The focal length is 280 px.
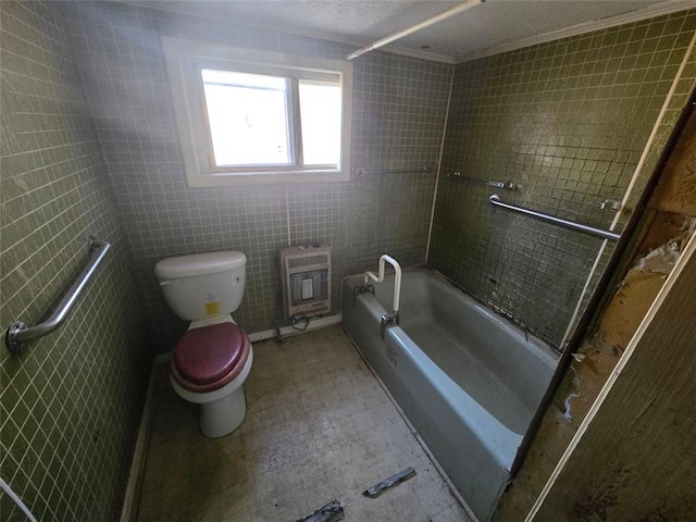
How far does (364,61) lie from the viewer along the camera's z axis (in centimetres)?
178

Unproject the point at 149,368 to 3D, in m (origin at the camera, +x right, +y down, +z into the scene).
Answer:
(-1.23, 0.66, 1.77)

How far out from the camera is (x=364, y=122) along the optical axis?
1.92m

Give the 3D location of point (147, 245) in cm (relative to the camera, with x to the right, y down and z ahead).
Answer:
(-117, -9, 167)

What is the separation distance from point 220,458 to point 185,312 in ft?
2.59

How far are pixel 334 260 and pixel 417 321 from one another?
845mm

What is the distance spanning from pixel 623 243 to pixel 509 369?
1558mm

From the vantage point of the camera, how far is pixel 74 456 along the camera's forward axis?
886mm

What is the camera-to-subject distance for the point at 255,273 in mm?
1996

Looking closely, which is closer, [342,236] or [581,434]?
[581,434]

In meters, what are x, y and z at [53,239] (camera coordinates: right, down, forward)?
(-0.95, -0.07, 0.92)

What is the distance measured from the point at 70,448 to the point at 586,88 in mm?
2499

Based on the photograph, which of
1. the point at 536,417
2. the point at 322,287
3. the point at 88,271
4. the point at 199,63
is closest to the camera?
the point at 536,417

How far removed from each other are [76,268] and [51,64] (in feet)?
2.55

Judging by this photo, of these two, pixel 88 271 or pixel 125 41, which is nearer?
pixel 88 271

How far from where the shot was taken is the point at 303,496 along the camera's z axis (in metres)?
1.28

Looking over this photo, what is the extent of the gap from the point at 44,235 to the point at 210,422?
1.12 m

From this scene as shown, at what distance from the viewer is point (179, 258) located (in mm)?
1669

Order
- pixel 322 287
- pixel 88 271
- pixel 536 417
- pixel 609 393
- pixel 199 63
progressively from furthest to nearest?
pixel 322 287 → pixel 199 63 → pixel 88 271 → pixel 536 417 → pixel 609 393

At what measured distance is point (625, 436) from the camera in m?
0.51

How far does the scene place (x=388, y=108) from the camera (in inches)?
76.7

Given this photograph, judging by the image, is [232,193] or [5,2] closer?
[5,2]

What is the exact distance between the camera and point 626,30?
4.04 feet
